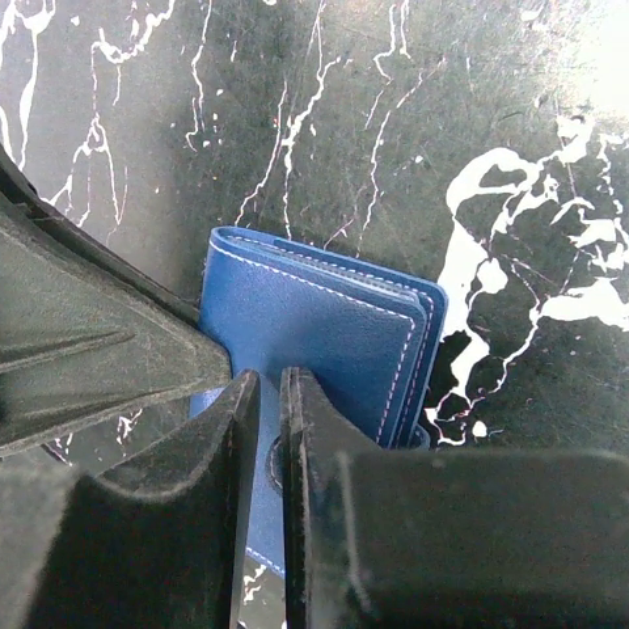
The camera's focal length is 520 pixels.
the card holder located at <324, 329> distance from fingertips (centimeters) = 2.1
